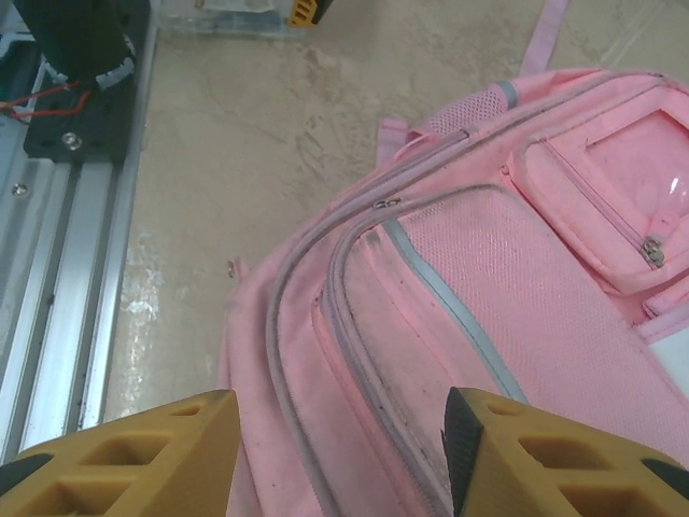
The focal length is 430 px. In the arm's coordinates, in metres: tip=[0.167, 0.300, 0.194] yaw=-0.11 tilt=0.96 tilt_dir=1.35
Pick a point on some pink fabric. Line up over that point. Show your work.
Pink fabric: at (517, 269)
Where the gripper would land: (308, 441)
Error right in the image ~ 0.110 m
Error up in the image ~ 0.089 m
Image right, in the arm's axes = (cos(yaw), sin(yaw)) = (cos(-0.11), sin(-0.11)) = (0.994, -0.110)
Image up, in the arm's axes = (-sin(yaw), cos(yaw)) = (0.110, 0.994)
Move = error right * image right + error up * image up = 0.110 * (0.994, -0.110) + 0.089 * (0.110, 0.994) = (0.119, 0.076) m
Target = tip + move = (0.167, 0.300) + (0.119, 0.076) = (0.286, 0.376) m
Length of the move = sqrt(0.119**2 + 0.076**2) = 0.141 m
Lined up already (within 0.02 m)? 0.141 >= 0.02, so no
